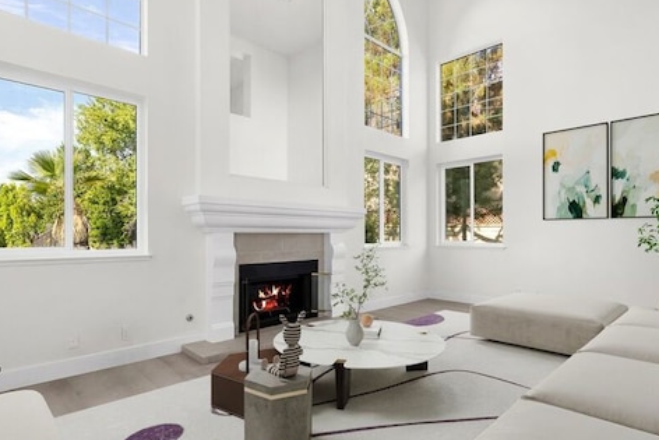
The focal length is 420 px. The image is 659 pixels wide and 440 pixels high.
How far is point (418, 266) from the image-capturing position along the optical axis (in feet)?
21.6

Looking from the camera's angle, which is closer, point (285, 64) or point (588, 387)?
point (588, 387)

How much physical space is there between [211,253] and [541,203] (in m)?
4.21

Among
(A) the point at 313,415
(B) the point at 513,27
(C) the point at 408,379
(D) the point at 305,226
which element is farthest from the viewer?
(B) the point at 513,27

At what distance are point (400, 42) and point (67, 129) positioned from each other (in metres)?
4.96

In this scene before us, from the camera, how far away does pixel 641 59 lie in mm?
4844

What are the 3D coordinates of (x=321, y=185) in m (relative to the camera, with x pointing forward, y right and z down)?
(5.03, -0.09, -0.41)

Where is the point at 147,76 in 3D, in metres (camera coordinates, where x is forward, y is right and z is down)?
(3.71, -1.57, -1.24)

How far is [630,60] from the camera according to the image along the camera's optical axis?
4.92 m

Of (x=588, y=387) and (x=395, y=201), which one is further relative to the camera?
(x=395, y=201)

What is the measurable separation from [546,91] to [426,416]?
15.7ft

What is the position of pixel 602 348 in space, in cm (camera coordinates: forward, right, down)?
(244, 159, 75)

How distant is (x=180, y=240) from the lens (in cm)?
387

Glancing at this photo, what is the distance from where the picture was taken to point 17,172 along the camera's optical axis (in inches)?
123

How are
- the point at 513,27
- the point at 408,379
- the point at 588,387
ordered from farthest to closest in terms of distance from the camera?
the point at 513,27 → the point at 408,379 → the point at 588,387

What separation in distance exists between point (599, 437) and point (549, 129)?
504 centimetres

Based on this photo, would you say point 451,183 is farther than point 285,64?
Yes

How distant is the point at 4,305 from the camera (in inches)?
115

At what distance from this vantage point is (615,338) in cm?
257

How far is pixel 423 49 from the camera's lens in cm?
686

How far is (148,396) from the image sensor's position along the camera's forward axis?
9.17 ft

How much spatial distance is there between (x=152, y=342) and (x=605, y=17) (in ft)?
20.0

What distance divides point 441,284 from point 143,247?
4500 millimetres
